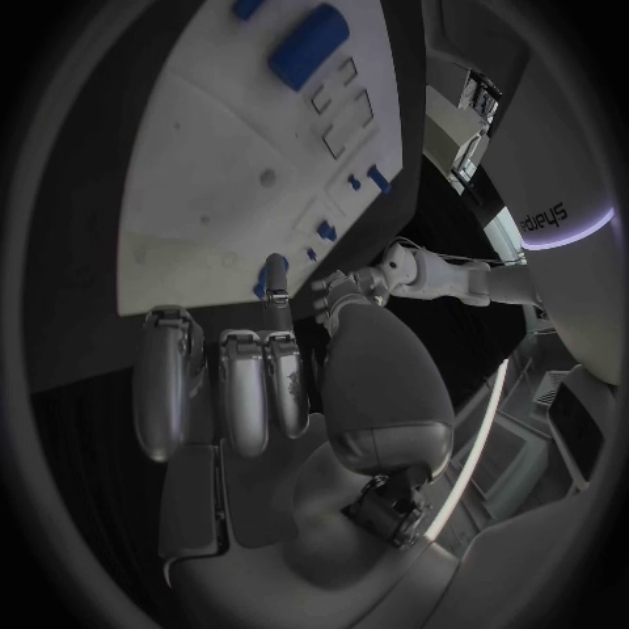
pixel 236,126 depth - 0.103 m
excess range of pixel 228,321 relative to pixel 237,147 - 0.232 m
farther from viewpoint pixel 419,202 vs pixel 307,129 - pixel 419,202
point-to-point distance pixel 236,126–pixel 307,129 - 0.083 m
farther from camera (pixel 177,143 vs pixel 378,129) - pixel 378,129
